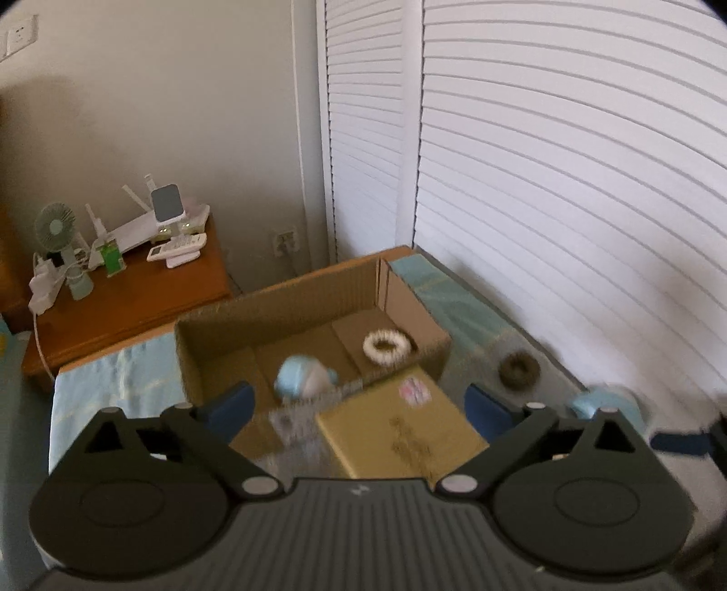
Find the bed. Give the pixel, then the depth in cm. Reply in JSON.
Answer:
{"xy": [459, 295], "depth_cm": 42.1}

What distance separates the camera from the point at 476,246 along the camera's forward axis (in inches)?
16.42

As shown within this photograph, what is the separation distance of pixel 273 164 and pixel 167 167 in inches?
11.29

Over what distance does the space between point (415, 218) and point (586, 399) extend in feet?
1.203

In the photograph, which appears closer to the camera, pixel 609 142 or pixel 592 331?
pixel 609 142

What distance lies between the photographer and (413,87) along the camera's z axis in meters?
0.395

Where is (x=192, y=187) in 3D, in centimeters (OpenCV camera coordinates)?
(-43.1, -30.4, 76.4)

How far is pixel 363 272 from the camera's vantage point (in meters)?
0.363

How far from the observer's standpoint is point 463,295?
0.421 metres

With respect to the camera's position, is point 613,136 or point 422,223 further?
point 422,223

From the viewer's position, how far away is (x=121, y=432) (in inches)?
2.70

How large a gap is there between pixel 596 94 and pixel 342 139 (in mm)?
626

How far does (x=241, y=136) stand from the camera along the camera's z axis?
2.462ft

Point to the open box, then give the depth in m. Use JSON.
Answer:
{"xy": [291, 299], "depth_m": 0.339}

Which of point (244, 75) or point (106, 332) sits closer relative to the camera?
point (106, 332)

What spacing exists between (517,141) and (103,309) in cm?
69.9

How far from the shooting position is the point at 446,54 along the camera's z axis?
0.325 m

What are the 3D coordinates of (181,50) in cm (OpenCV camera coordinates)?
(-41.8, -60.2, 54.3)

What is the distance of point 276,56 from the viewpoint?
2.165 ft
